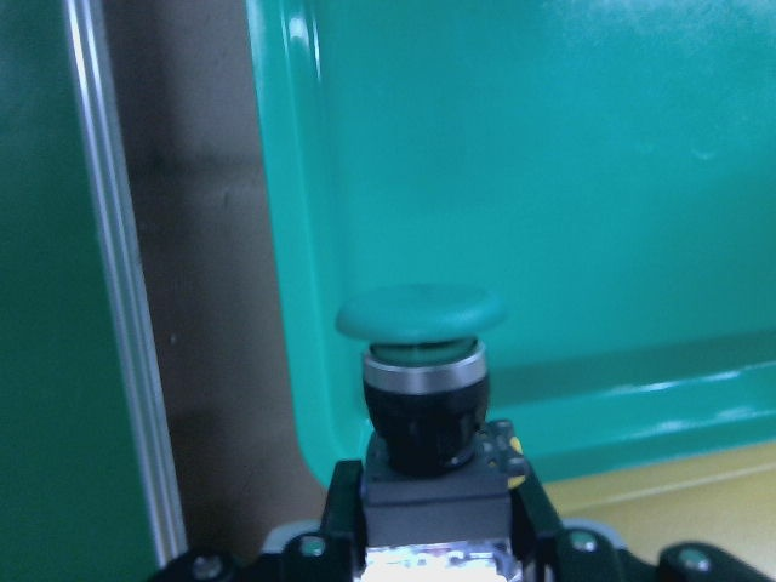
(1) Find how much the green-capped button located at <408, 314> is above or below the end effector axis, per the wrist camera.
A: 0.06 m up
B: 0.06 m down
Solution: A
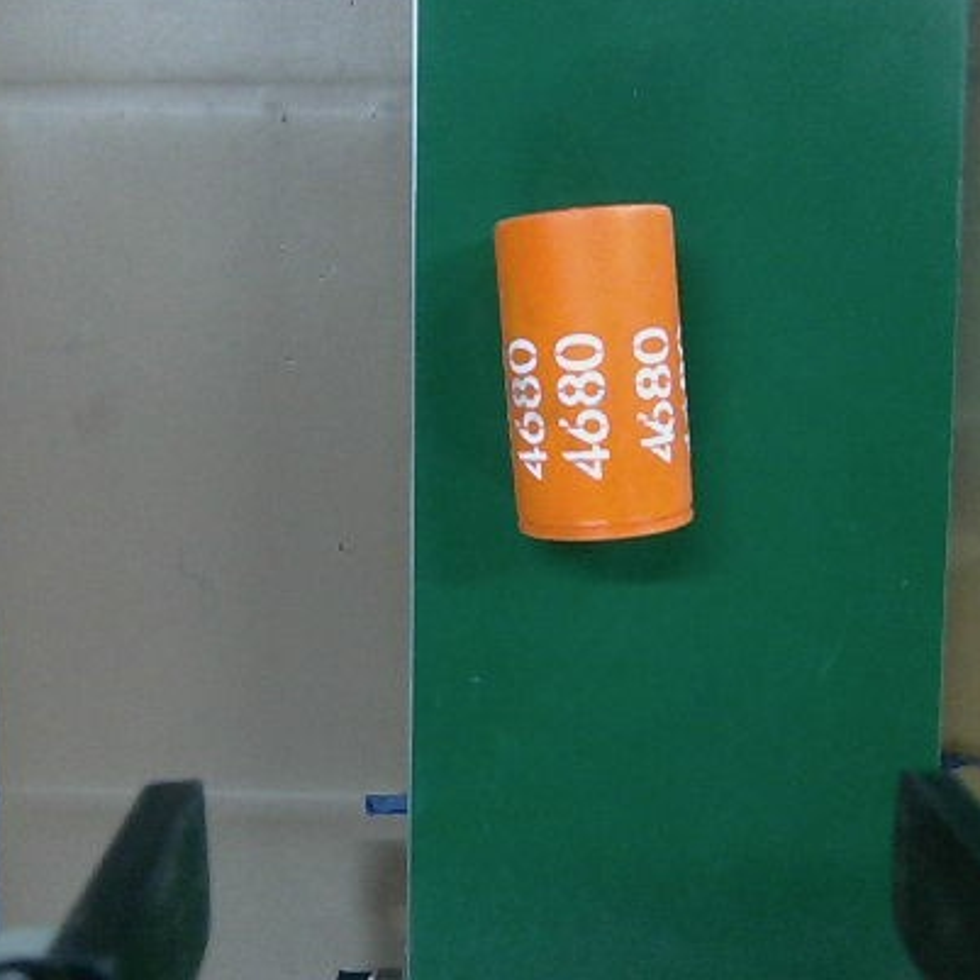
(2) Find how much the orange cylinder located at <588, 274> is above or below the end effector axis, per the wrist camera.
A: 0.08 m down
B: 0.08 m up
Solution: B
